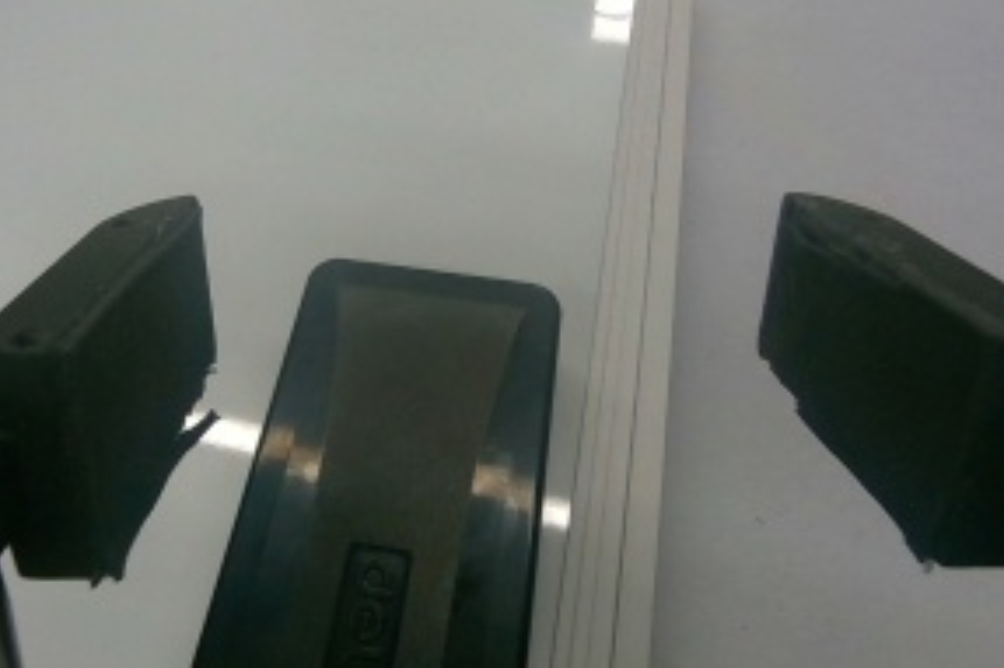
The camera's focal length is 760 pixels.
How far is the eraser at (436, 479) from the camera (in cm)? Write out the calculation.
Actual size ≈ 5.0 cm
Endpoints: (253, 461), (541, 490)
Size in the image = sqrt((541 - 253)^2 + (490 - 461)^2) = 289 px
Depth = focal length * actual size / size in the image = 760 * 5.0 / 289 = 13.1 cm
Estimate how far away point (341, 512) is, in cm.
12.6
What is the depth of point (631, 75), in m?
0.214
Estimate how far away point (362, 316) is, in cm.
14.6
